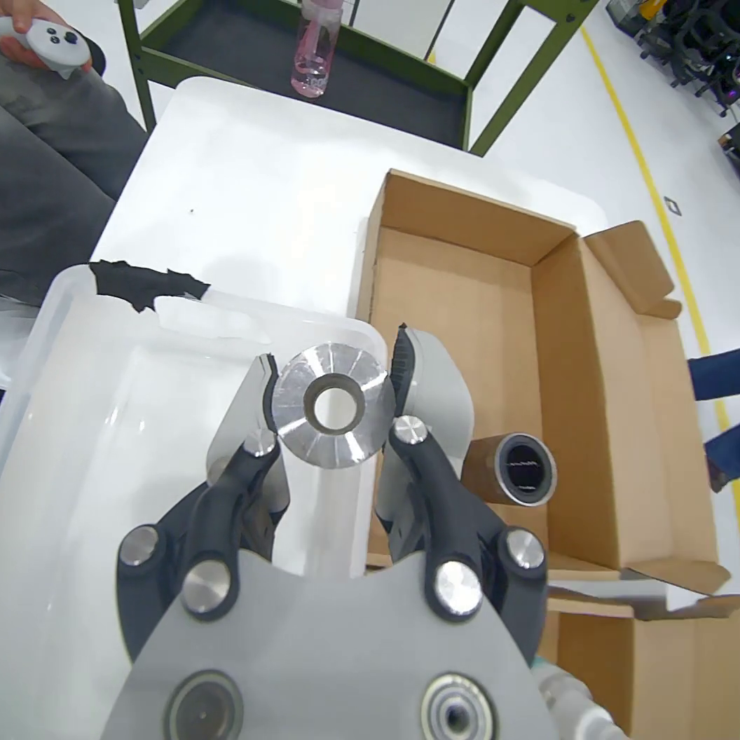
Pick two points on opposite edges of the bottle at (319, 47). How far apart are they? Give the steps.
Actual size ~ 7.2 cm
Endpoints: (297, 44), (334, 50)
Size in the image = sqrt((334 - 297)**2 + (50 - 44)**2) = 37 px
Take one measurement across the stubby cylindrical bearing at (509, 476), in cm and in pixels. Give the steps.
Actual size ~ 4.9 cm
Endpoints: (507, 503), (513, 433)
Size in the image = sqrt((513 - 507)**2 + (503 - 433)**2) = 70 px
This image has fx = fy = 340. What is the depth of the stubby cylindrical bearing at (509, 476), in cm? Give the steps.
Depth = focal length * actual size / size in the image = 340 * 4.9 / 70 = 23.8 cm
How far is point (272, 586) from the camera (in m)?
0.06
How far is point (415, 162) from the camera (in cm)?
41.6
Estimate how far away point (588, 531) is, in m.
0.26
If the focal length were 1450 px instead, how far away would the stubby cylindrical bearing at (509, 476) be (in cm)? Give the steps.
Depth = focal length * actual size / size in the image = 1450 * 4.9 / 70 = 101.5 cm
